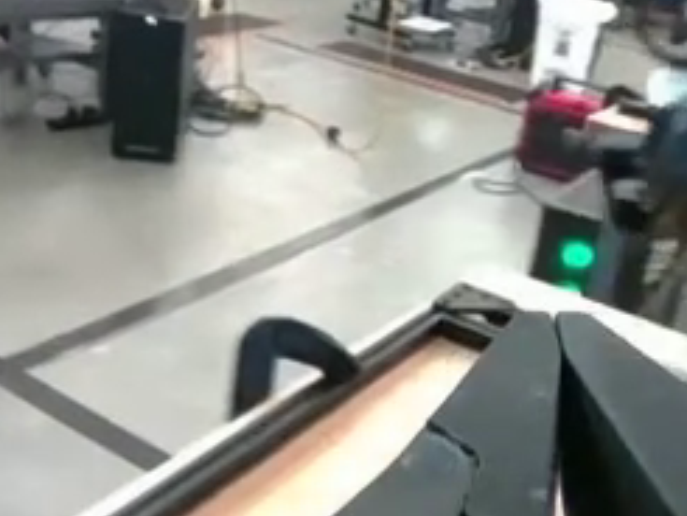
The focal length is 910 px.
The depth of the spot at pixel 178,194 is 11.2 ft.
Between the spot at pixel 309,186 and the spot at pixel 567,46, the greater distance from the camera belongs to the spot at pixel 567,46.
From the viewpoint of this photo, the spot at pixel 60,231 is 10.0 ft away.
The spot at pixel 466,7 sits 18.7 ft from the camera.
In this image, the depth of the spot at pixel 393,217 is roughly 11.4 ft.
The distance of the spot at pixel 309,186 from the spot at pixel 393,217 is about 1.3 ft.
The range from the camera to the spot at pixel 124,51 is 11.8 ft.
